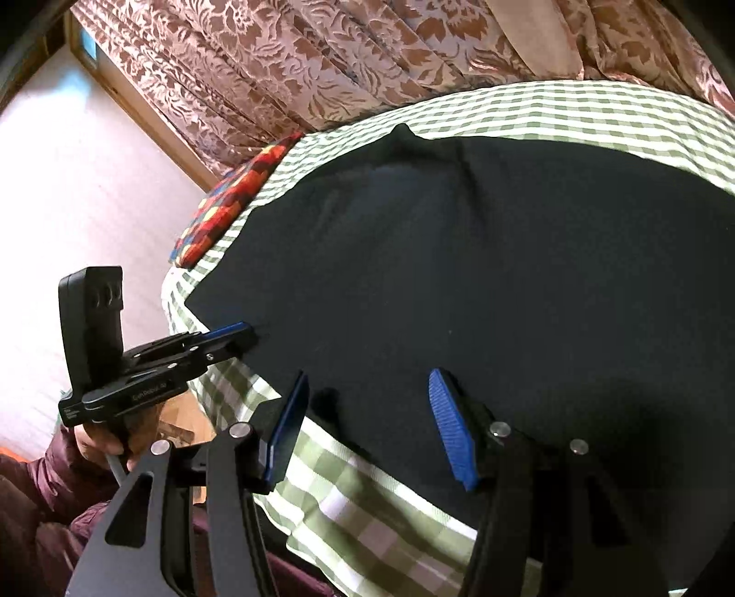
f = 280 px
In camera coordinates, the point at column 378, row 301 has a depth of 0.16m.
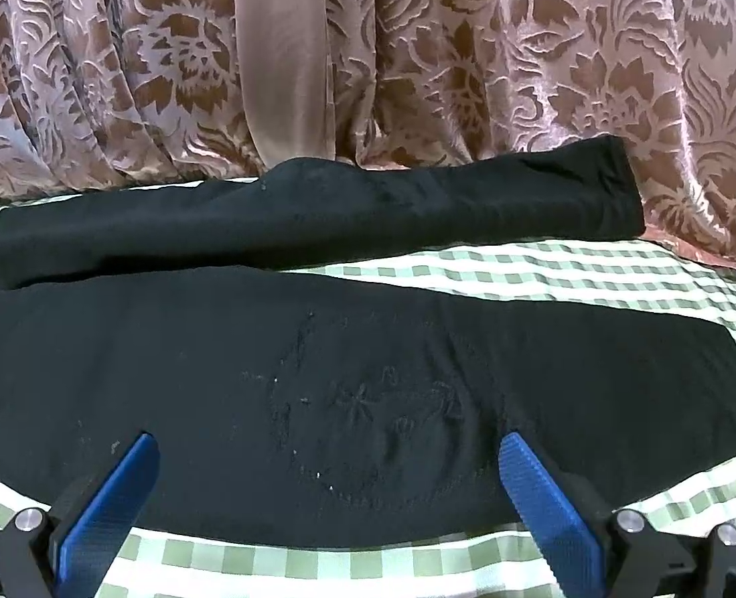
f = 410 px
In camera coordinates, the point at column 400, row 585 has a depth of 0.15m.
